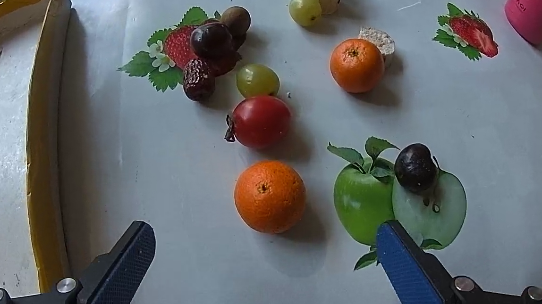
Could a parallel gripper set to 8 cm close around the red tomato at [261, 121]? Yes.
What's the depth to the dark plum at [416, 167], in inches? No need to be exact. About 6 in.
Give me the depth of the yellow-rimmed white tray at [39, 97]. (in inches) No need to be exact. Roughly 6 in.
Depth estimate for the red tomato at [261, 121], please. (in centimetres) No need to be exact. Somewhere near 15 cm.
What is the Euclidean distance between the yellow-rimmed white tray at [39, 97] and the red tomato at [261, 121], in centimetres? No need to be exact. Best guess: 14 cm.
